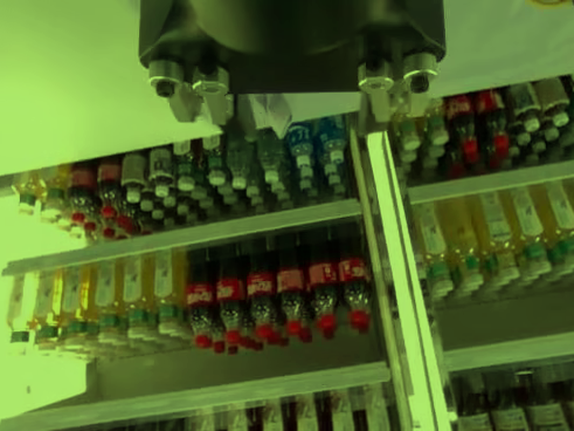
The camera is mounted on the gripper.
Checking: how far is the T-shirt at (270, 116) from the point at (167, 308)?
26.4 inches
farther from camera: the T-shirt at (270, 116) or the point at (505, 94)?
The point at (505, 94)
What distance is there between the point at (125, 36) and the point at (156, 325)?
30.8 inches
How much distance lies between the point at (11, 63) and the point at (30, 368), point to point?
40.6 inches
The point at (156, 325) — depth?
36.5 inches
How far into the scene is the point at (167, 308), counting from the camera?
35.6 inches
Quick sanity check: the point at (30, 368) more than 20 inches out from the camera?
Yep
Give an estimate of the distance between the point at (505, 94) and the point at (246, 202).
28.8 inches
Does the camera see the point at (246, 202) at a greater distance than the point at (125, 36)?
Yep
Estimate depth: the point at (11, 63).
11.2 inches
